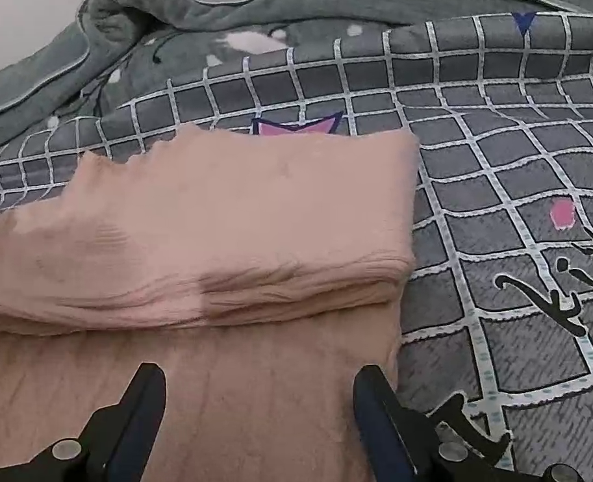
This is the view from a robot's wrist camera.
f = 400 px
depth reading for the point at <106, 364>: 16 centimeters
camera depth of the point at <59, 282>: 18 centimeters
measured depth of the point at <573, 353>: 11 centimeters
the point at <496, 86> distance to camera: 32 centimeters
